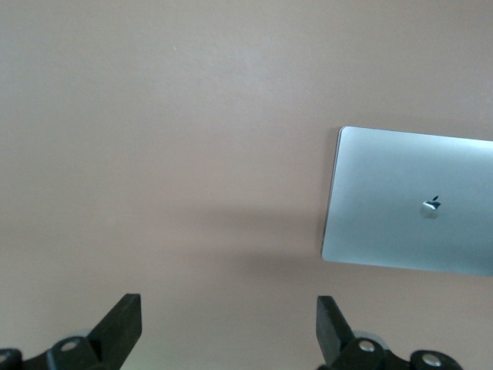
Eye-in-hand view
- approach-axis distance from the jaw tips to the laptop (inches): 11.3
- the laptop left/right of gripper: right
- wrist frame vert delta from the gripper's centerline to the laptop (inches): up: 0.7
